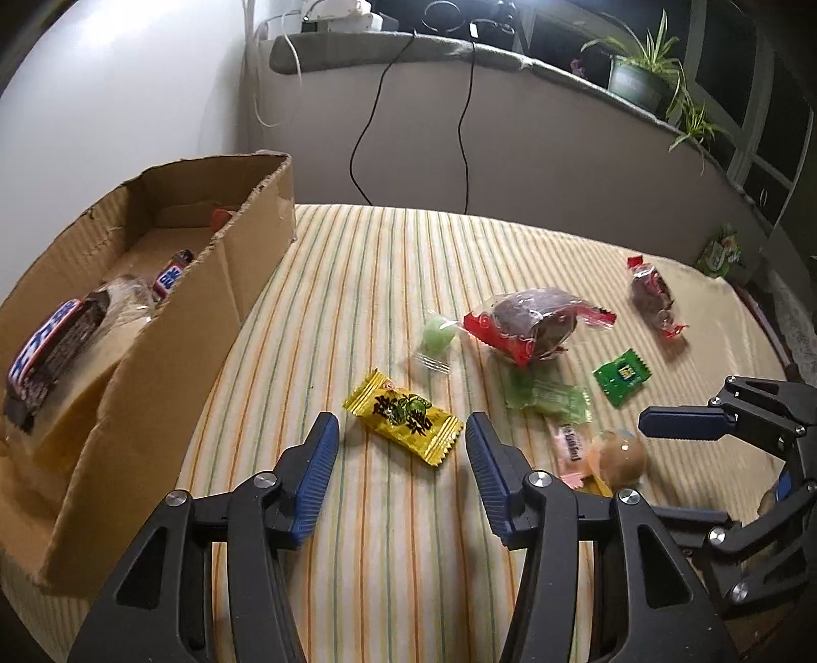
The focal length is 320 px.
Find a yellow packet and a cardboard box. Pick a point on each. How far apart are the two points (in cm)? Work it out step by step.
Yellow packet: at (395, 413), depth ≈ 12.7 cm
Cardboard box: at (188, 334), depth ≈ 10.0 cm
Gap across the image ≈ 8.5 cm
Depth gap = 12.7 − 10.0 = 2.7 cm
Straight-line distance = √(gap across the image² + depth gap²) = √(8.5² + 2.7²) = 8.9 cm
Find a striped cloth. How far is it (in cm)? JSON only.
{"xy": [401, 574], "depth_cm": 9.1}
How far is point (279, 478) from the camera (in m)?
0.076
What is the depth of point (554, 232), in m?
0.264
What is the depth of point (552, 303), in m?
0.140
